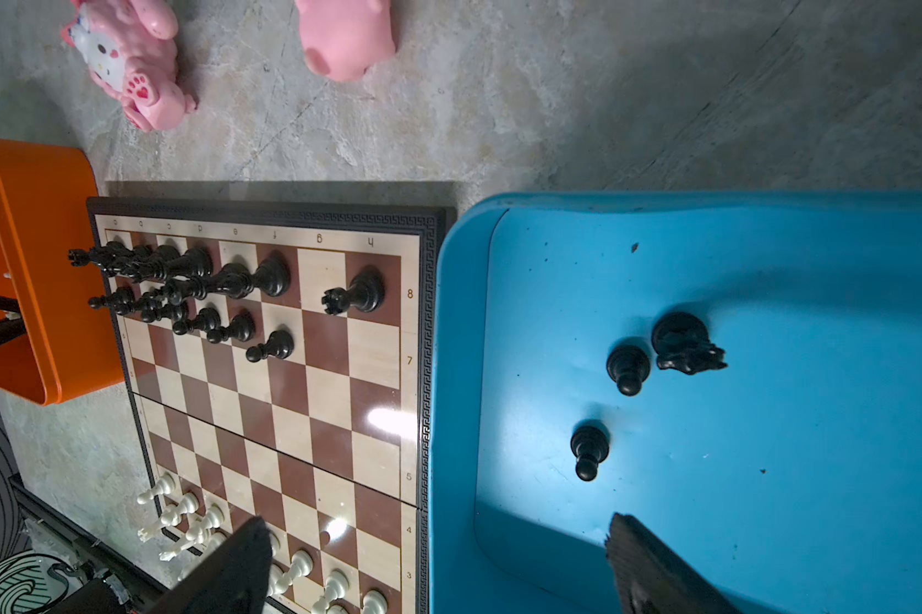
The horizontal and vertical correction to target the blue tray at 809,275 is 12.2 centimeters right and 4.7 centimeters up.
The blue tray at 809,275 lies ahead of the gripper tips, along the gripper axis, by 5.1 centimeters.
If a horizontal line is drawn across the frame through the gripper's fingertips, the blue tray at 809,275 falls above it.
